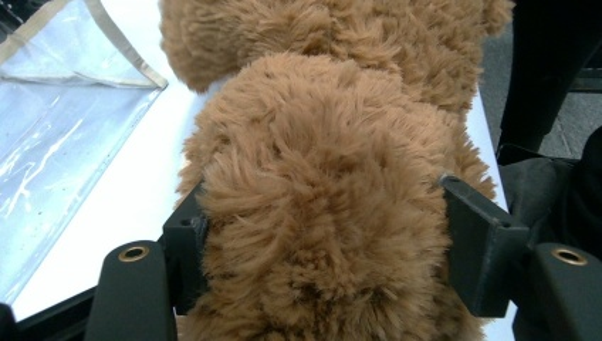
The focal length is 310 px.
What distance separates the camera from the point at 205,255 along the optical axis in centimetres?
7.4

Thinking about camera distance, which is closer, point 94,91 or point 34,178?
point 34,178

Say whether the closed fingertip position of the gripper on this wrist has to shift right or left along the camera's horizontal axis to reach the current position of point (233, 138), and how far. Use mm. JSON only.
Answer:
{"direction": "left", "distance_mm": 28}

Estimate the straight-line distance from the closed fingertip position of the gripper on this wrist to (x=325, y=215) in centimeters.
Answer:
4.1

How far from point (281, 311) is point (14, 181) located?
0.960ft

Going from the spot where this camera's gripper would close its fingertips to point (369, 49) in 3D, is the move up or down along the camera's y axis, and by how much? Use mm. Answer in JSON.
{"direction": "up", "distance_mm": 57}

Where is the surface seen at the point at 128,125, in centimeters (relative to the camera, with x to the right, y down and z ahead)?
(-15.2, -4.0, 26.9)

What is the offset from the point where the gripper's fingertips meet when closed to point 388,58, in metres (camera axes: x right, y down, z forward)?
(0.025, -0.052, 0.010)

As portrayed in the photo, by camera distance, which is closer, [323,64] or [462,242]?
[462,242]

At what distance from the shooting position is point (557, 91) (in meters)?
0.376

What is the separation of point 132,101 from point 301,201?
275 millimetres

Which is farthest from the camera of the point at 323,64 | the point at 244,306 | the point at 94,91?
the point at 94,91

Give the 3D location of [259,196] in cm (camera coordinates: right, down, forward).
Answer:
(-1.0, 0.6, 7.4)

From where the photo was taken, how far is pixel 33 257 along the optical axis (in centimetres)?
21.0

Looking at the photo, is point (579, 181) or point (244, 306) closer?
point (244, 306)

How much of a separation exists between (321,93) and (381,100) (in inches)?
0.73

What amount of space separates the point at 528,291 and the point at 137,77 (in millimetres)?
325

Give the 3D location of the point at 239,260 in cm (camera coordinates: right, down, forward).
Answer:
(-1.5, 2.1, 7.2)

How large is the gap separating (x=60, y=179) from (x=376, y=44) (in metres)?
0.261

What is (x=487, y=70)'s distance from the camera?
3.908ft

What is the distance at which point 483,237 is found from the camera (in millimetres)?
69

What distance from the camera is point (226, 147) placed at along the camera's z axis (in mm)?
83

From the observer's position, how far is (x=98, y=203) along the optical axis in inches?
8.98

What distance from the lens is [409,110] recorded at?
3.73 inches

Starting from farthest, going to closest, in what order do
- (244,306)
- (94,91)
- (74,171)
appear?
(94,91), (74,171), (244,306)

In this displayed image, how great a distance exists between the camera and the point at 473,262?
0.236 ft

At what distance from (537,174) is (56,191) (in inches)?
17.63
